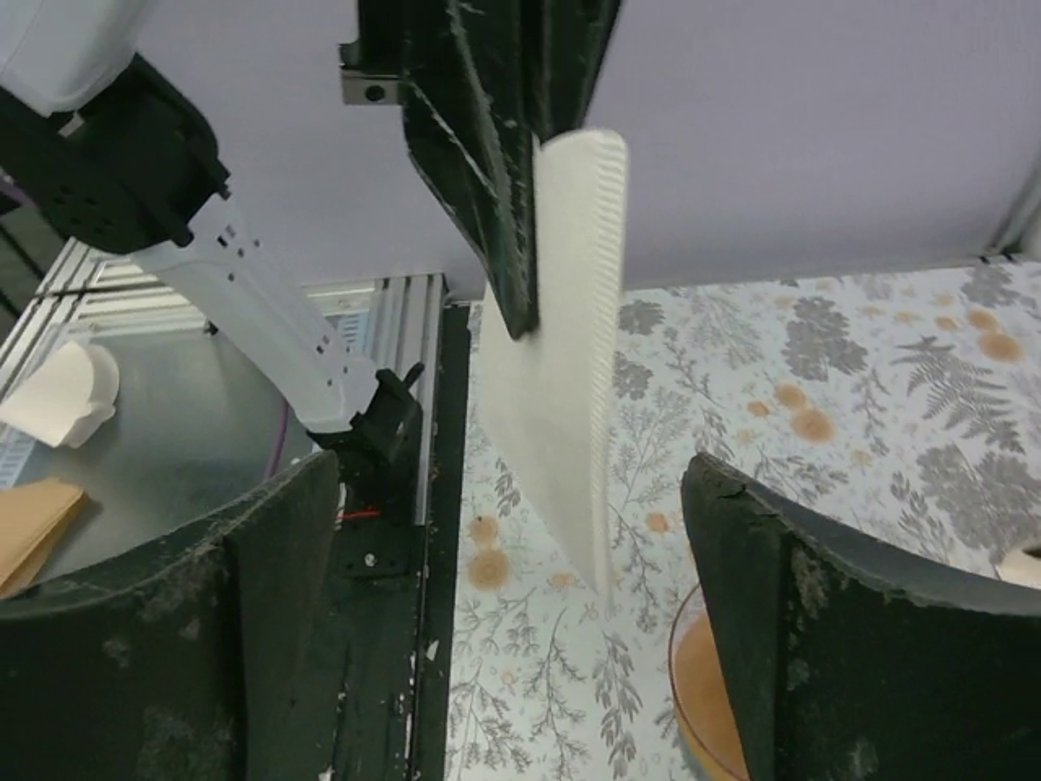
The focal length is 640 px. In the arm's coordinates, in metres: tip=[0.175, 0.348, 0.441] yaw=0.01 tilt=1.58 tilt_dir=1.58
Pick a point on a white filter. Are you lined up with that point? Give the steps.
White filter: at (544, 402)
Where the gripper would land if it went straight down: (554, 777)
Offset right in the image ~ 0.009 m
Offset up in the image ~ 0.027 m
Image right, in the arm's axes = (cos(yaw), sin(yaw)) = (cos(0.01), sin(0.01)) = (1.000, 0.010)
Image up, in the arm's axes = (-sin(yaw), cos(yaw)) = (-0.010, 1.000)
Move = offset right * image right + offset up * image up = 0.009 * (1.000, 0.010) + 0.027 * (-0.010, 1.000) = (0.009, 0.027) m
New position = tip + move = (0.175, 0.348) + (0.009, 0.027) = (0.184, 0.375) m
Distance to move = sqrt(0.009**2 + 0.027**2) = 0.028 m
Lined up (within 0.02 m)? 0.028 >= 0.02, so no
